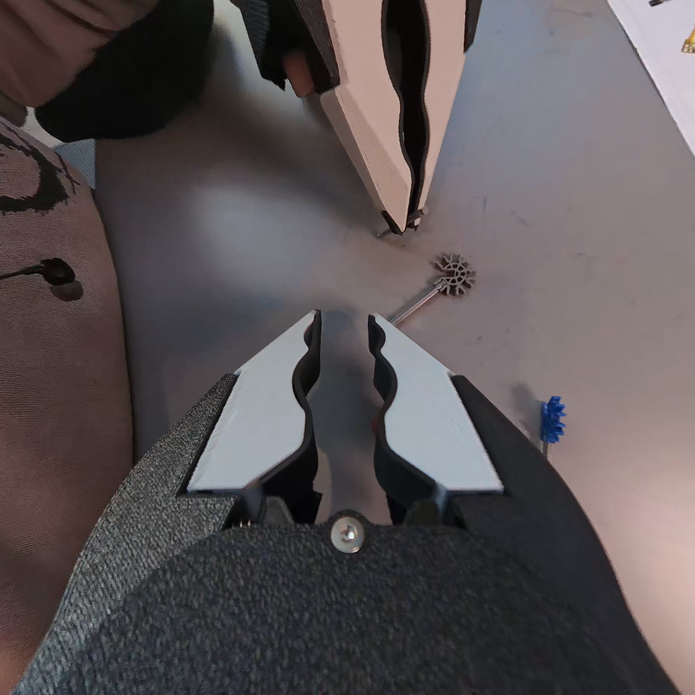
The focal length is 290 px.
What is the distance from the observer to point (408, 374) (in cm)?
9.6

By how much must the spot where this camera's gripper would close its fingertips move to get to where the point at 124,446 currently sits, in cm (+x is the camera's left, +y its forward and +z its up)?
(13.8, 2.7, -7.5)

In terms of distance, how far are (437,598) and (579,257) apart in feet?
0.548

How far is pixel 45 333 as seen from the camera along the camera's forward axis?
15.9cm

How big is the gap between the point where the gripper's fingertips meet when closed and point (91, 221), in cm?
20.1

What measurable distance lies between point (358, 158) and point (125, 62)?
0.724ft

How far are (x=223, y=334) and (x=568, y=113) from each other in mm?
232

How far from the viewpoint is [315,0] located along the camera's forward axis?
0.278 feet

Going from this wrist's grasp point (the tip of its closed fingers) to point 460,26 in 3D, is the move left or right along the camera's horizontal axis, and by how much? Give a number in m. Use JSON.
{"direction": "right", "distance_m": 0.042}

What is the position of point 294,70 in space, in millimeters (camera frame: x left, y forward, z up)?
(20, 109, 103)

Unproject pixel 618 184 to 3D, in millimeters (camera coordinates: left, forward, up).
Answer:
(-137, 147, 82)

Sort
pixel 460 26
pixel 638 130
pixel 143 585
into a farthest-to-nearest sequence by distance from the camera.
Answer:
pixel 638 130 > pixel 460 26 > pixel 143 585

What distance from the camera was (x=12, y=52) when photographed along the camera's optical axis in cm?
17.8

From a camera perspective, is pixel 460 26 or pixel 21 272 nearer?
pixel 460 26

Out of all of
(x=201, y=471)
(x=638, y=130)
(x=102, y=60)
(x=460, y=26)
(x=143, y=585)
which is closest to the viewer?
(x=143, y=585)

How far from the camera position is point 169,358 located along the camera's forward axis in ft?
0.626

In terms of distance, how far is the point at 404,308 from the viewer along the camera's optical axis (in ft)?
0.533

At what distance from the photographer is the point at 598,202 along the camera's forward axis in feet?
0.486

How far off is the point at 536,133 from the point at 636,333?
11.8 cm

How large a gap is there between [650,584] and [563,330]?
11.1 centimetres

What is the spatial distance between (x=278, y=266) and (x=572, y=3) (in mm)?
225

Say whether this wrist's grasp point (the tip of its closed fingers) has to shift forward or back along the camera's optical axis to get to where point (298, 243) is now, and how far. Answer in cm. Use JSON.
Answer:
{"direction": "forward", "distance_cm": 3.0}

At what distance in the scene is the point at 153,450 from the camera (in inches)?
2.79

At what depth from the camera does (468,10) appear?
0.108 metres

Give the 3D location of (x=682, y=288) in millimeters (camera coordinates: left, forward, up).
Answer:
(-155, 135, 27)

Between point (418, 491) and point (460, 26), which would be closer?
point (418, 491)

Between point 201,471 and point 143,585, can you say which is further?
point 201,471
